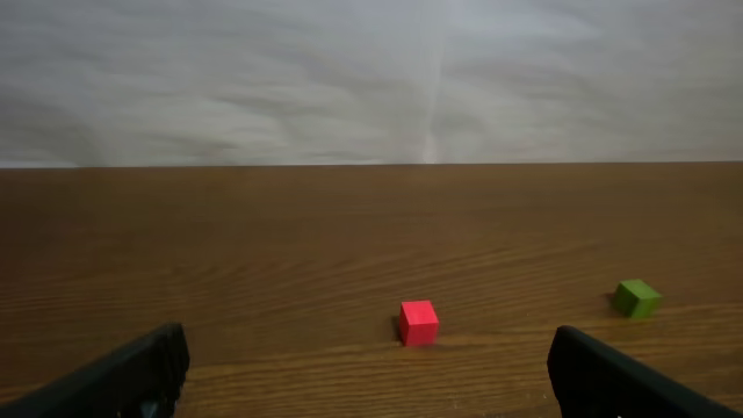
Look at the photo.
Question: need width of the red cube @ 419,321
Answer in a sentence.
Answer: That'd be about 32 millimetres.

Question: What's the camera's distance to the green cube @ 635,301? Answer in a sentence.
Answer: Its depth is about 363 millimetres.

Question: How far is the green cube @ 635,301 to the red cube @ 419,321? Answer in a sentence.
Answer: That's roughly 223 millimetres.

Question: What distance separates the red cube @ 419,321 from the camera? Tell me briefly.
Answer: Maybe 314 millimetres.

